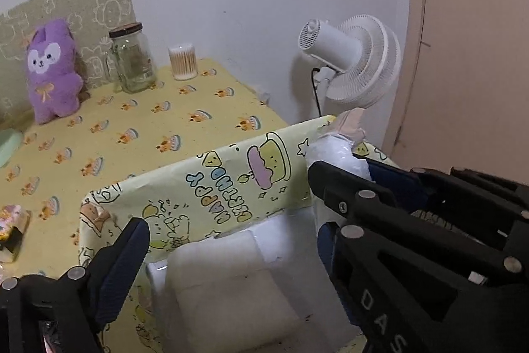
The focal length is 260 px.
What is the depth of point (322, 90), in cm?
66.5
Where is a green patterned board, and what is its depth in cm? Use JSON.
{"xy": [96, 3], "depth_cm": 45.4}
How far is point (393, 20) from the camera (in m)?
0.81
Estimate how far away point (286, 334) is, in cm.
13.6
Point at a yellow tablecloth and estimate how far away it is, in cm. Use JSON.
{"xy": [146, 128], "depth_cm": 38.6}
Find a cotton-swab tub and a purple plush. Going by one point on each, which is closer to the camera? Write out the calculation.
Cotton-swab tub: pixel (182, 61), depth: about 50.6 cm
Purple plush: pixel (52, 69), depth: about 41.2 cm
Compare the depths: 41.2 < 50.6
Closer to the camera: purple plush
